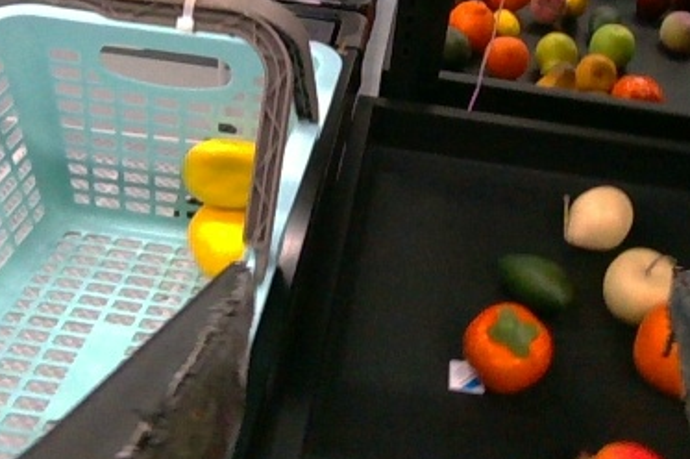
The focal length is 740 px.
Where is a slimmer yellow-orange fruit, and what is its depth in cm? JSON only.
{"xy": [219, 165], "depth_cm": 55.3}
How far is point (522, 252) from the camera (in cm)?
90.8
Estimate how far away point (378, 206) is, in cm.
95.2
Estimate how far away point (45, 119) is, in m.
0.593
